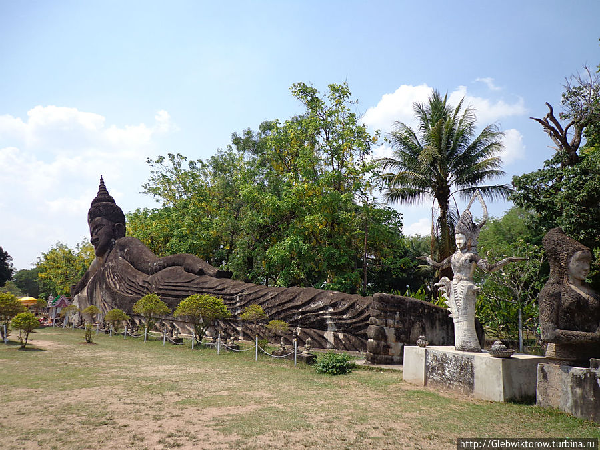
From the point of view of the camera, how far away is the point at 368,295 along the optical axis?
61.7ft

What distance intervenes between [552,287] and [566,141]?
7.20 m

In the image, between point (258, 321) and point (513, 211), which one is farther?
point (513, 211)

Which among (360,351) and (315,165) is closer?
(360,351)

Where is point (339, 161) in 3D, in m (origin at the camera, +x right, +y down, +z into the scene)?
(1.70, -2.75, 17.69)

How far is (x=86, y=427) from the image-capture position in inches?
188

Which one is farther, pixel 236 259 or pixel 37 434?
pixel 236 259

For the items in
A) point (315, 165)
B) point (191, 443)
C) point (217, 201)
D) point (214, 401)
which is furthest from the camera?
point (217, 201)

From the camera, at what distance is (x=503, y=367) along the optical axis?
19.5 ft

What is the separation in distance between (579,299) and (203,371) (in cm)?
675

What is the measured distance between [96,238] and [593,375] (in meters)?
18.7

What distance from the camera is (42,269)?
35.3 metres

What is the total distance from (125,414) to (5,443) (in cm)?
131

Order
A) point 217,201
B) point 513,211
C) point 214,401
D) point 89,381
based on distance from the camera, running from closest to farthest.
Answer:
point 214,401, point 89,381, point 217,201, point 513,211

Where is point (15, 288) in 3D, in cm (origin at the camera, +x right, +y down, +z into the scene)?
(-3113, 693, 4512)

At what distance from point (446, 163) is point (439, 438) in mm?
13431

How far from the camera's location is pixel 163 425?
4.89 m

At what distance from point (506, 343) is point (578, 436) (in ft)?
21.8

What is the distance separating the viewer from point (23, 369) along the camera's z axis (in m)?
8.16

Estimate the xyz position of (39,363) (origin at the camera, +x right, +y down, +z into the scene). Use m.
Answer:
(-5.66, 3.00, 8.96)

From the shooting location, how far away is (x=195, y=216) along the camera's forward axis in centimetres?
2073

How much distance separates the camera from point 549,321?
5539 mm

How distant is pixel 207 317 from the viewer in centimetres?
1195
